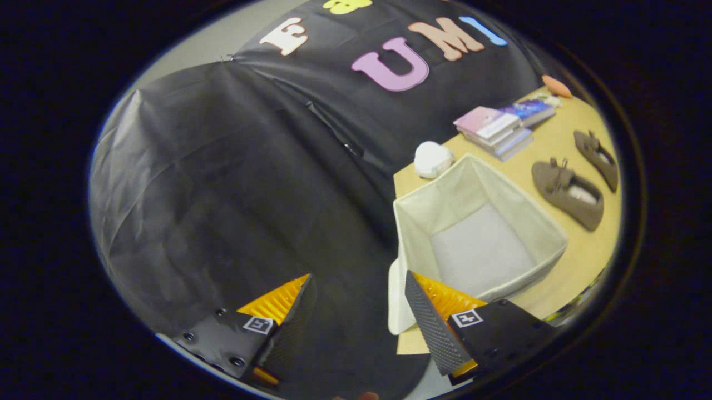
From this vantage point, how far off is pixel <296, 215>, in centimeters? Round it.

48 cm.

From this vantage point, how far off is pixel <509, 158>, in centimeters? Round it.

38 cm.

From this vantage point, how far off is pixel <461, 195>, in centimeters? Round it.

35 cm.

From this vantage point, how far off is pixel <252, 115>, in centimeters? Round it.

52 cm.

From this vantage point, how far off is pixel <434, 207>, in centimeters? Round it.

38 cm.

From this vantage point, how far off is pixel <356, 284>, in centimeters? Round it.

49 cm.

